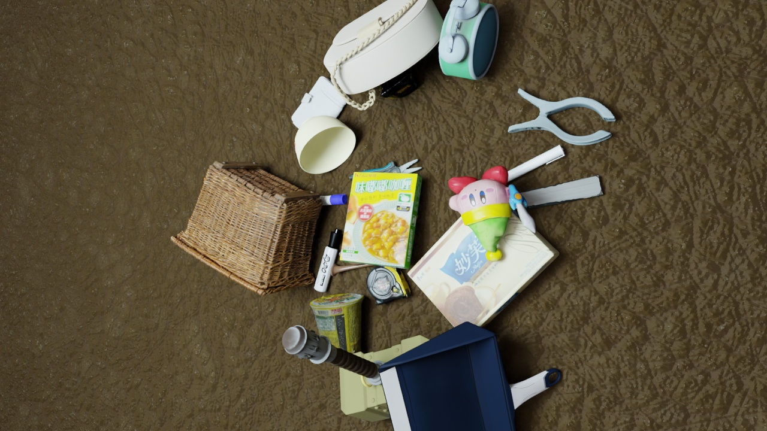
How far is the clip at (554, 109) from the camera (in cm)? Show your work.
Endpoints: (520, 96), (612, 113)
Actual size ≈ 15.1 cm
Size in pixels = √((612 - 520)² + (113 - 96)²) = 94 px
Focal length ≈ 550 px
Depth = focal length × actual size / size in pixels = 550 × 15.1 / 94 = 88.4 cm
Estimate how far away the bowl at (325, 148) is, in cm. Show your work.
Endpoints: (294, 145), (355, 145)
Actual size ≈ 11.6 cm
Size in pixels = 355 - 294 = 61 px
Depth = focal length × actual size / size in pixels = 550 × 11.6 / 61 = 104.6 cm
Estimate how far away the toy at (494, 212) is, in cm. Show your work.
Endpoints: (448, 180), (502, 255)
Actual size ≈ 14.5 cm
Size in pixels = √((502 - 448)² + (255 - 180)²) = 92 px
Depth = focal length × actual size / size in pixels = 550 × 14.5 / 92 = 86.7 cm
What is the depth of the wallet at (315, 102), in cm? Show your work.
Endpoints: (333, 85), (297, 127)
Actual size ≈ 11.1 cm
Size in pixels = √((333 - 297)² + (127 - 85)²) = 55 px
Depth = focal length × actual size / size in pixels = 550 × 11.1 / 55 = 111.0 cm
